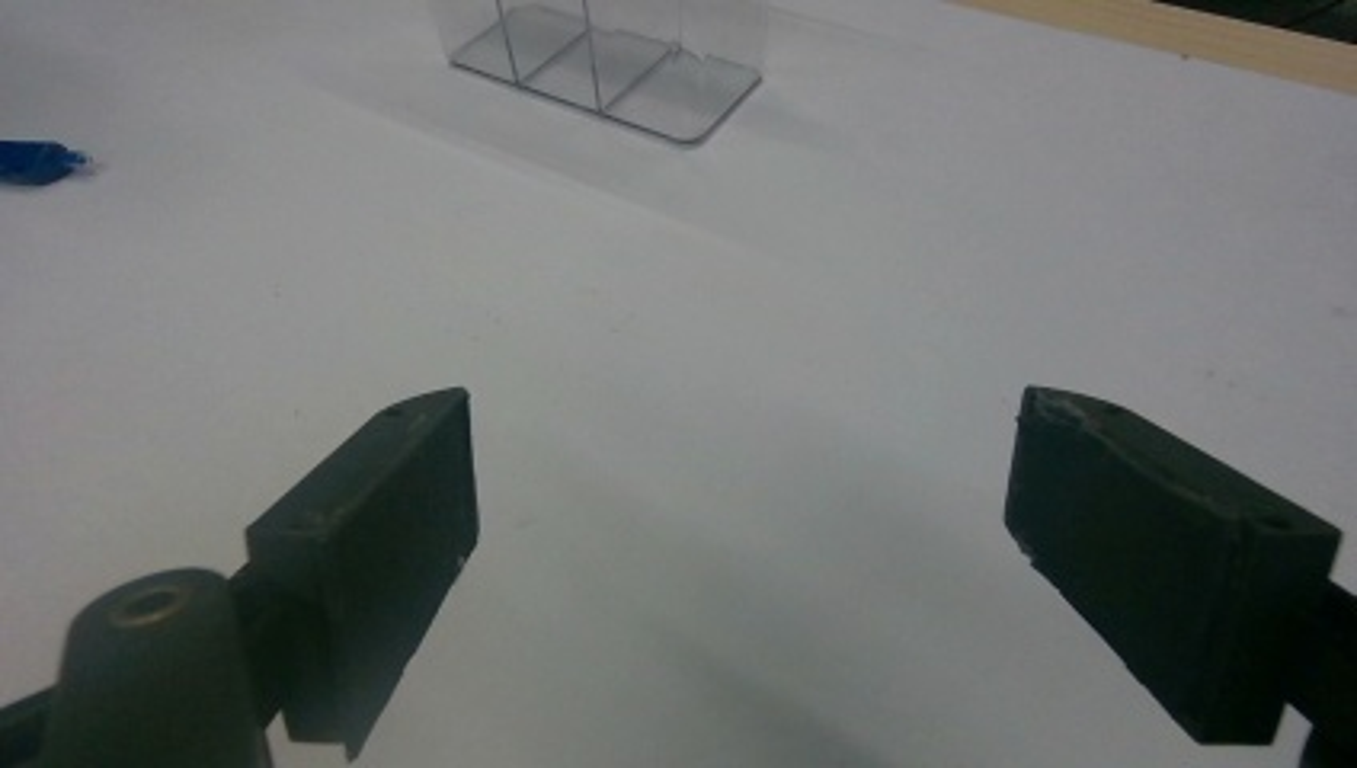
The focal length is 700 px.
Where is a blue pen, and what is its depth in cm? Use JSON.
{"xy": [40, 164], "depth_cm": 25.1}
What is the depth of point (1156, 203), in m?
0.232
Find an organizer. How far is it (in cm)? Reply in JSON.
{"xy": [651, 62], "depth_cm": 28.3}
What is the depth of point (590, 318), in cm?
21.1
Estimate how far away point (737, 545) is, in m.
0.168
